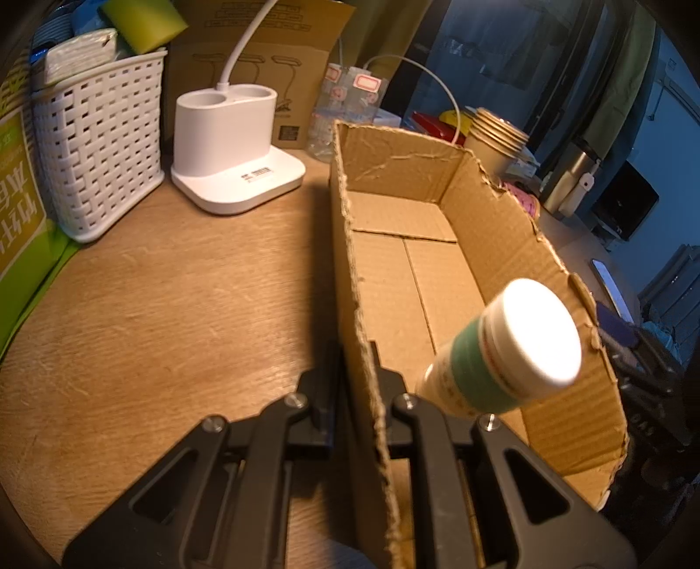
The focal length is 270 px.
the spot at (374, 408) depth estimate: 7 centimeters
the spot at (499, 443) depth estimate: 6 centimeters
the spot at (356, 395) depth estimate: 8 centimeters
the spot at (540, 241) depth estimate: 14 centimeters
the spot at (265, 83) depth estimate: 20 centimeters
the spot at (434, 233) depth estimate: 22 centimeters
